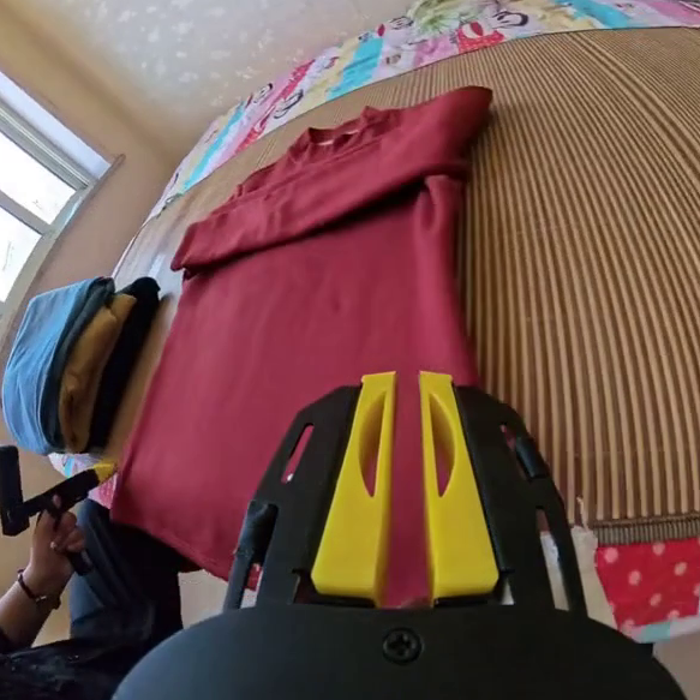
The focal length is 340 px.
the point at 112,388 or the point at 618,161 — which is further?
the point at 112,388

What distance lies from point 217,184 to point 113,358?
574 mm

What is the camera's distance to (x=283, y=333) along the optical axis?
1.297ft

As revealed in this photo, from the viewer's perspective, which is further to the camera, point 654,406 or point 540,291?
point 540,291

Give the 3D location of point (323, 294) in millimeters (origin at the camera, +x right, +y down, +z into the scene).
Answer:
(-31, -64, 388)

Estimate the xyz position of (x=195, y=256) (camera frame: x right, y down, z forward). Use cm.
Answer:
(-29.0, -17.6, 59.4)

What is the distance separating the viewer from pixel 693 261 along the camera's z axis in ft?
0.619

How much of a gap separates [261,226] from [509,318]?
0.431m

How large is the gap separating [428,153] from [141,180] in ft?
7.371

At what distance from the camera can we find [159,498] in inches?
15.34

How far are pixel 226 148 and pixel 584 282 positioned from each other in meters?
1.326

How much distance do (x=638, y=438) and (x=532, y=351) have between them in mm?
105

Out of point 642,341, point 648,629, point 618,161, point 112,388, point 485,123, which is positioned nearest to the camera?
point 648,629

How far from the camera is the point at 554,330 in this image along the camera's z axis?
0.236 m

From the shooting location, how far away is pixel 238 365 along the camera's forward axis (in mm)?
415

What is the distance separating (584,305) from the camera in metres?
0.230

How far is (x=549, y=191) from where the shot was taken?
0.299 metres

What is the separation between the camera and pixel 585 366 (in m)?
0.210

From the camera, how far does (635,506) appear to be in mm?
151

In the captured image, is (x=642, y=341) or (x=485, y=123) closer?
(x=642, y=341)

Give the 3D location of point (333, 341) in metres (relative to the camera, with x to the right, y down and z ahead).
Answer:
(-0.017, -0.009, 0.346)

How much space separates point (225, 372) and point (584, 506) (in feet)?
1.351

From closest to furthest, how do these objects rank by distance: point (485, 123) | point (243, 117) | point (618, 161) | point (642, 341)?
point (642, 341) < point (618, 161) < point (485, 123) < point (243, 117)
